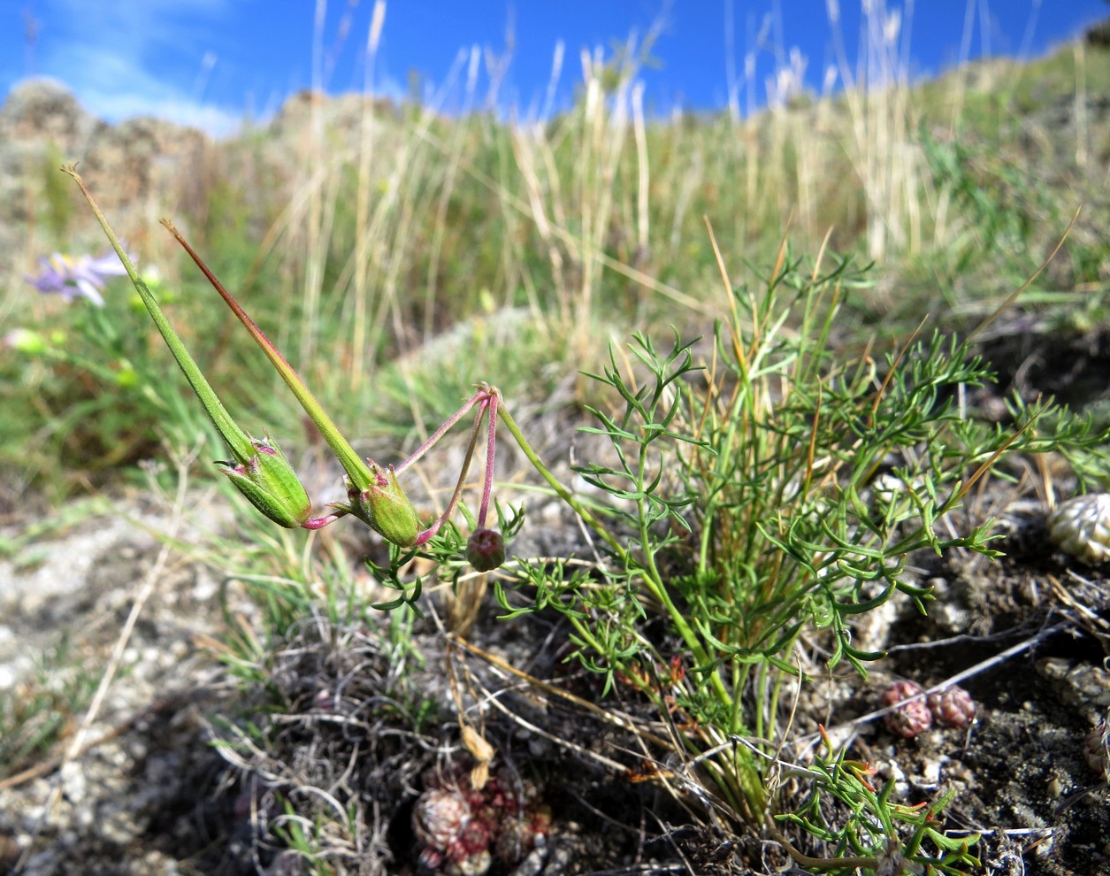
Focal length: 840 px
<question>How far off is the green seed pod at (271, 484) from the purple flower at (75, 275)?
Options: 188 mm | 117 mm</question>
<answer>188 mm</answer>
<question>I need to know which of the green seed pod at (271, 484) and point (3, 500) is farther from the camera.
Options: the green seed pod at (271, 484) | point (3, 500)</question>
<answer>point (3, 500)</answer>
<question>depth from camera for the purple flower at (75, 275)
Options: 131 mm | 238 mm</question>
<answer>238 mm</answer>
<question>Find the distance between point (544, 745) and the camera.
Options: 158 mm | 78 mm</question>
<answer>158 mm</answer>
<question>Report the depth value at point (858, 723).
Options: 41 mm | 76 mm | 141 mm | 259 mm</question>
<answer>141 mm</answer>
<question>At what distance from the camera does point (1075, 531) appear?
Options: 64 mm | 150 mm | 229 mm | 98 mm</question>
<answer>150 mm</answer>
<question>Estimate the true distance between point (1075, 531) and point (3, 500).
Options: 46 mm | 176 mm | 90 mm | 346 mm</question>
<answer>346 mm</answer>
